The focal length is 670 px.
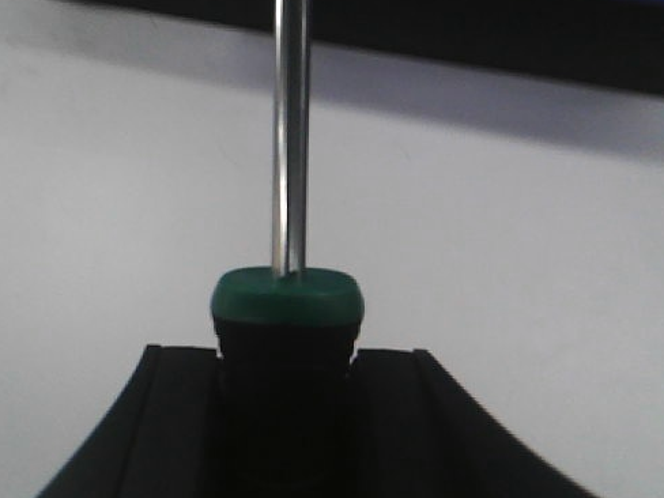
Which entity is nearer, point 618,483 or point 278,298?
point 278,298

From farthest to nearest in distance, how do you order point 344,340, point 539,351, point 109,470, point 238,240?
point 238,240
point 539,351
point 344,340
point 109,470

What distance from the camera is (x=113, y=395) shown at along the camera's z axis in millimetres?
414

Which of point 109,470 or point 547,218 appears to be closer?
point 109,470

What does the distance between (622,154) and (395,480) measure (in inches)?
19.24

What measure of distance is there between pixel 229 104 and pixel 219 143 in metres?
0.04

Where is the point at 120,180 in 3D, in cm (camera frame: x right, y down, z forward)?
(-15.8, -5.2, 49.7)

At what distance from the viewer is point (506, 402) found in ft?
1.37

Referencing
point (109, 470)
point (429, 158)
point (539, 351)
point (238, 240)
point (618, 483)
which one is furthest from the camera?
point (429, 158)

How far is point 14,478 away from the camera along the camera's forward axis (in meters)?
0.39

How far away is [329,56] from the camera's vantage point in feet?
1.84

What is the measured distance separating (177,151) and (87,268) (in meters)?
0.12

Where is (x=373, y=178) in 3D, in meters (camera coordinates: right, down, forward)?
(0.031, -0.052, 0.500)

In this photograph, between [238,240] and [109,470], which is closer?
[109,470]

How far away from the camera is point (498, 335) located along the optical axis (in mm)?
440

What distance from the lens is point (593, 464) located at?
0.40 metres

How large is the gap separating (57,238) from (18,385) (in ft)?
0.35

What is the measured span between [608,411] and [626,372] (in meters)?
0.03

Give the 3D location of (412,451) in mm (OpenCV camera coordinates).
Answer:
(10, 25, 88)

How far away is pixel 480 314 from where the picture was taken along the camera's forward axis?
0.45 meters

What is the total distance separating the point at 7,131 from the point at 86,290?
0.17 metres

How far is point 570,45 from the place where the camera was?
0.54m

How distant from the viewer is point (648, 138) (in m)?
0.52
